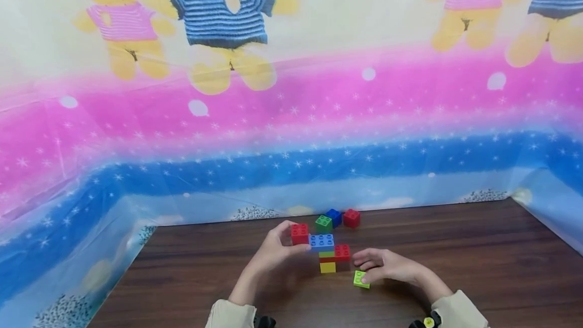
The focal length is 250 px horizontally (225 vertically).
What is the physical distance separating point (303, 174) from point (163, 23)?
0.430 m

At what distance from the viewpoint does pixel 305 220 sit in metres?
0.694

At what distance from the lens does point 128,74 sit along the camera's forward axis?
0.507 meters

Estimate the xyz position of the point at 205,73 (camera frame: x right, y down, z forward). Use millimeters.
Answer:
(-166, -194, 503)

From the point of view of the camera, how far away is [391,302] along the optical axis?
462 mm

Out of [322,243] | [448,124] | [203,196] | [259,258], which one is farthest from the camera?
[203,196]

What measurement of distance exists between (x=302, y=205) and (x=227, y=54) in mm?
428

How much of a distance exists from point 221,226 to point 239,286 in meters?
0.318

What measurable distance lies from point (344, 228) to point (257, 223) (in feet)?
0.781

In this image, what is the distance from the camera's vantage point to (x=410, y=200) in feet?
2.198

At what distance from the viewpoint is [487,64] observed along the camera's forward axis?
0.501 m

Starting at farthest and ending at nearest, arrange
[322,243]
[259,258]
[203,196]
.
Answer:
[203,196] > [322,243] > [259,258]

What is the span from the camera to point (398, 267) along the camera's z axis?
0.440m

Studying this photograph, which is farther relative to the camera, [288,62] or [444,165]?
[444,165]

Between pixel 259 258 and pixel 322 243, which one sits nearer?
pixel 259 258

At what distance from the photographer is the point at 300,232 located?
46.9cm

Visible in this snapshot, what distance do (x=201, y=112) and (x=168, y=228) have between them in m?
0.388

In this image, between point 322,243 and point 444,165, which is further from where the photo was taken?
point 444,165

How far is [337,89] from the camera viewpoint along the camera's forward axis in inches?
20.98

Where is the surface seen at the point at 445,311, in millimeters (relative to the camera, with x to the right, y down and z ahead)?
(233, 249, 363)

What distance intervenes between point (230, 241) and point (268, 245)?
23.3cm

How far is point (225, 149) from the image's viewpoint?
595 mm

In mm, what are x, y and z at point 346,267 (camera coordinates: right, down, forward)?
(120, 251, 536)
